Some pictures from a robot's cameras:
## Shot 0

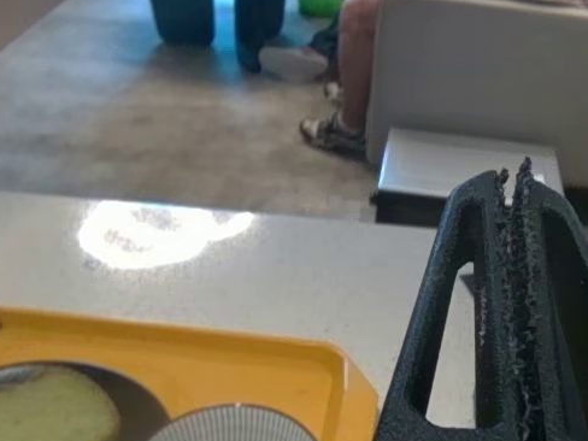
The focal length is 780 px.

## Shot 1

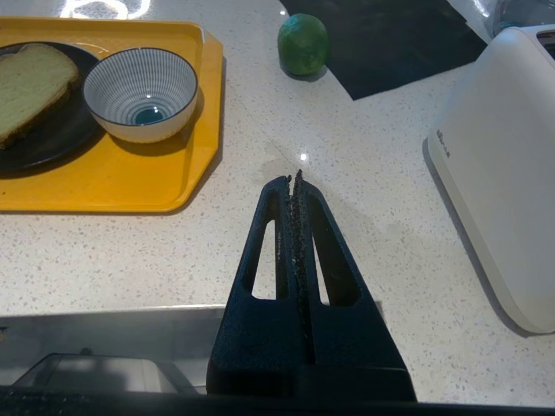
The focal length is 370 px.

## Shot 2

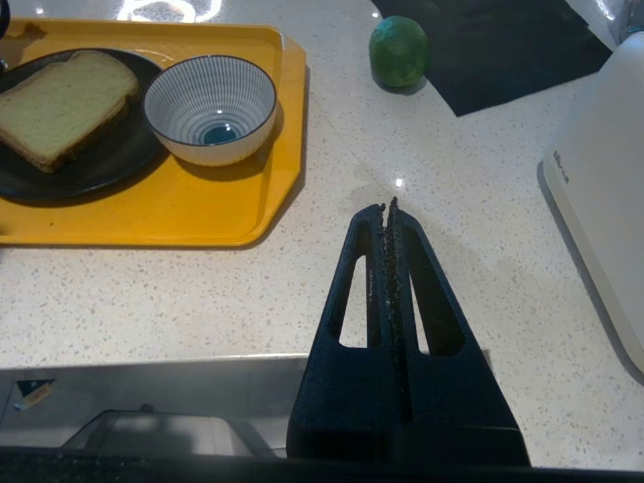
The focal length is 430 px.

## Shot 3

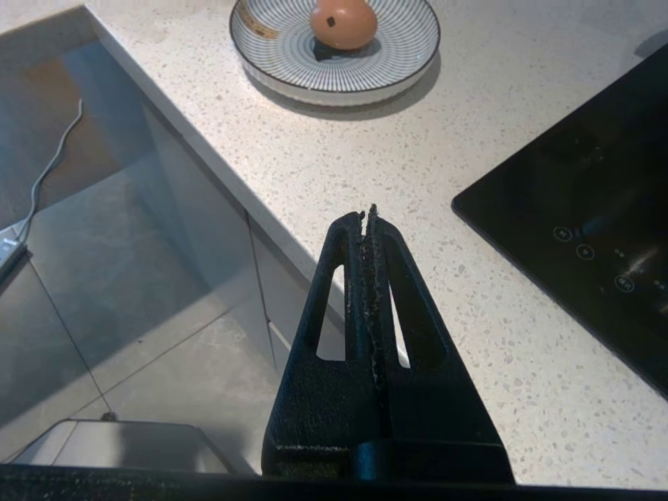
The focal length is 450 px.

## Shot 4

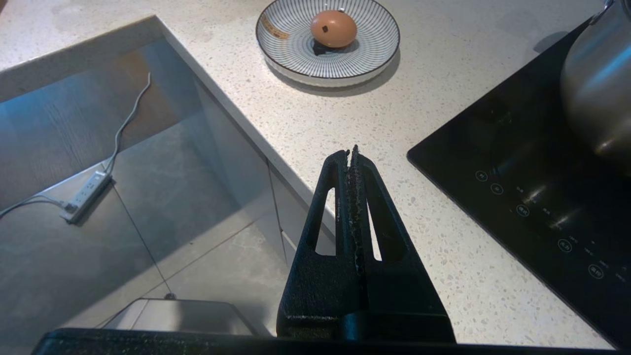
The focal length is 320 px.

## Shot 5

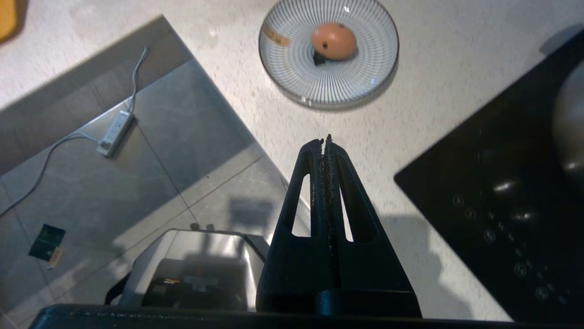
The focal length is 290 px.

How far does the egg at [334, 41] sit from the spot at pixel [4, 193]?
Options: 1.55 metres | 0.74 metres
1.55 metres

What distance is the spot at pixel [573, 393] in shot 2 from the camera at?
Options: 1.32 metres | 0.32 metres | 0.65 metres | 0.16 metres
0.32 metres

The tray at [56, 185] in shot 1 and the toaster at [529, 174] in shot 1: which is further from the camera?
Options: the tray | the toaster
the tray

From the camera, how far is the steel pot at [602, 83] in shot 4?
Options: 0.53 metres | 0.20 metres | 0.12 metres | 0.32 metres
0.32 metres

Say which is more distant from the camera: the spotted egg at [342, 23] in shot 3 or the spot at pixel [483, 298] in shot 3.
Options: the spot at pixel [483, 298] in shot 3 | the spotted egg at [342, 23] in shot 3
the spotted egg at [342, 23] in shot 3

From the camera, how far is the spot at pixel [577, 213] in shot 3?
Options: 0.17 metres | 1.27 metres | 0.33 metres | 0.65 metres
0.33 metres

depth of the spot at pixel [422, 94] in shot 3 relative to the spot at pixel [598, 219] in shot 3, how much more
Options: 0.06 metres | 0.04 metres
0.06 metres

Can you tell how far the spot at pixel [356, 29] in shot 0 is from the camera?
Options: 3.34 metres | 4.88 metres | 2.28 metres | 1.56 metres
2.28 metres

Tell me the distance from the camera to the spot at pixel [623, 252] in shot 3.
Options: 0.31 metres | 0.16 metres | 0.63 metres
0.31 metres

